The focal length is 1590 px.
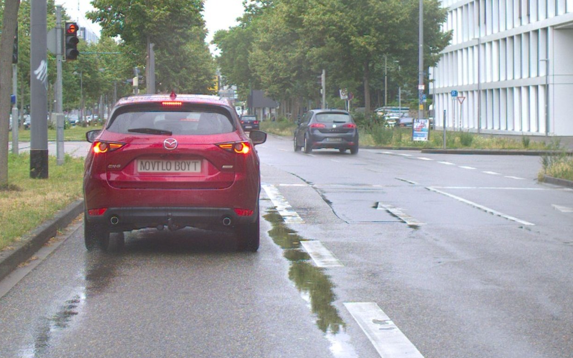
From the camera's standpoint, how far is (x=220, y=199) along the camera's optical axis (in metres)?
15.8

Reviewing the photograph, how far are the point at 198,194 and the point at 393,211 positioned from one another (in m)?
8.46

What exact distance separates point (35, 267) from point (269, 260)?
2402 mm

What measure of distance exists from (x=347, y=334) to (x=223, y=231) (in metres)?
5.91

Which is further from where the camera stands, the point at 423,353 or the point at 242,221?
the point at 242,221

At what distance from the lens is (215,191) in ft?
51.9

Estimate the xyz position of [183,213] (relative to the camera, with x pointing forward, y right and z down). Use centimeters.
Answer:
(1577, -102, 34)

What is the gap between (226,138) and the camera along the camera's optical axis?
52.0 feet

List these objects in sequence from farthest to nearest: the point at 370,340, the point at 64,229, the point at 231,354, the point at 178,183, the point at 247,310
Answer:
1. the point at 64,229
2. the point at 178,183
3. the point at 247,310
4. the point at 370,340
5. the point at 231,354

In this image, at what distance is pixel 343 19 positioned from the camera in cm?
7723

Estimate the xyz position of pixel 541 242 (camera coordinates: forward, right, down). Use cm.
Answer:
(1858, 294, 73)

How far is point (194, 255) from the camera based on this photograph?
1621 centimetres

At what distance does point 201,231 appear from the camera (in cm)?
1599

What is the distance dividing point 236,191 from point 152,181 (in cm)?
85

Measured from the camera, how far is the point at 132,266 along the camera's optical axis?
15029 mm

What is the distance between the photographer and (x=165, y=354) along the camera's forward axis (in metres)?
9.76

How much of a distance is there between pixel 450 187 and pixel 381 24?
47.4 m

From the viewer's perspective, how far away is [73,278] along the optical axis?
46.5 ft

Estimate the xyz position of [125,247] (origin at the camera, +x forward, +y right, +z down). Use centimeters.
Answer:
(1599, -162, 68)

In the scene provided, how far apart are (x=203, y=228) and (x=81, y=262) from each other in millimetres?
1341

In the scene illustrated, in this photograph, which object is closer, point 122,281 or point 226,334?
point 226,334

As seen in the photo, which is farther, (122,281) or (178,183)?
(178,183)

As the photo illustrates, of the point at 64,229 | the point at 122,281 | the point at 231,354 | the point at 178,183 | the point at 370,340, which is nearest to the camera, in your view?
the point at 231,354
